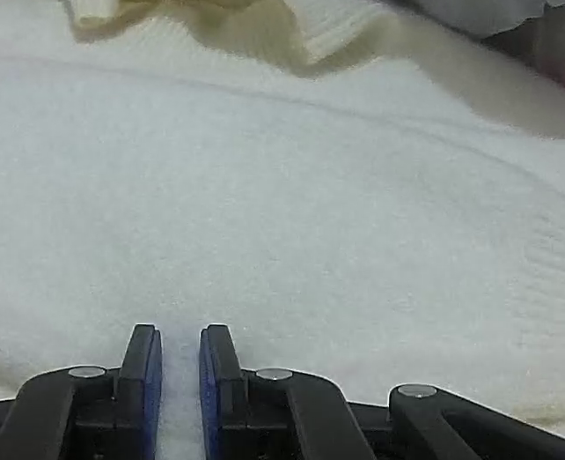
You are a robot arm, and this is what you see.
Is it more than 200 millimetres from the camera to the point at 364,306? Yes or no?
no
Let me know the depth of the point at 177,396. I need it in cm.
13.2 centimetres
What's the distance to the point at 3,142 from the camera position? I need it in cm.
20.0 centimetres
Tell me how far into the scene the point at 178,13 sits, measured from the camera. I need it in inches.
11.8 inches
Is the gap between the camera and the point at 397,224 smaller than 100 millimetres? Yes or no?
no
